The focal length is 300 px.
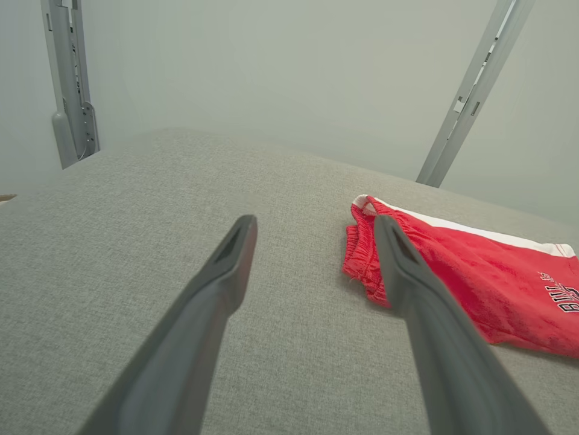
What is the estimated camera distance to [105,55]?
741 mm

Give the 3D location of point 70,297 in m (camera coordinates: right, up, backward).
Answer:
(-0.159, -0.058, -0.218)

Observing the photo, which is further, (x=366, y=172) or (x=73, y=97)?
(x=73, y=97)

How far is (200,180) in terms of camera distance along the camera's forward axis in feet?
1.201

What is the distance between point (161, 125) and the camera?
0.830 meters

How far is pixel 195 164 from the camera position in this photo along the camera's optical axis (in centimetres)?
40.1

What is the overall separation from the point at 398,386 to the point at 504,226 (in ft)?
1.131

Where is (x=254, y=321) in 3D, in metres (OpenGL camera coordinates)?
(-0.027, -0.079, -0.228)

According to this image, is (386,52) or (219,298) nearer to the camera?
(219,298)

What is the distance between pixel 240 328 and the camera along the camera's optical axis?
0.728 ft

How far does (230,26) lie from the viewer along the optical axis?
26.50 inches

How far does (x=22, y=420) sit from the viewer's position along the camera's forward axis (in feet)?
0.542

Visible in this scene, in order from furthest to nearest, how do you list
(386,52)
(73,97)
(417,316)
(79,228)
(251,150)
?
1. (73,97)
2. (386,52)
3. (251,150)
4. (79,228)
5. (417,316)

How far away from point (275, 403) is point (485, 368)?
0.171 metres

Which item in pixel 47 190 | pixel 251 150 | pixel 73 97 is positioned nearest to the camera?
pixel 47 190

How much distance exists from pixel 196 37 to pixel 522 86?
79.4 cm

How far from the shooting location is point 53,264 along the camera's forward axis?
237 mm

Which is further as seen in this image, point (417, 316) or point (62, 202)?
point (62, 202)

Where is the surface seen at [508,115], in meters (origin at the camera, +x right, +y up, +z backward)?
(0.554, 0.259, -0.691)

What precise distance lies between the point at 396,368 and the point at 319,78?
671 millimetres

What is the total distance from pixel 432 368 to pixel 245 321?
183 mm

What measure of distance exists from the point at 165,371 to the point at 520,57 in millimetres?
889

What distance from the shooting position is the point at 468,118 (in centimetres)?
71.0
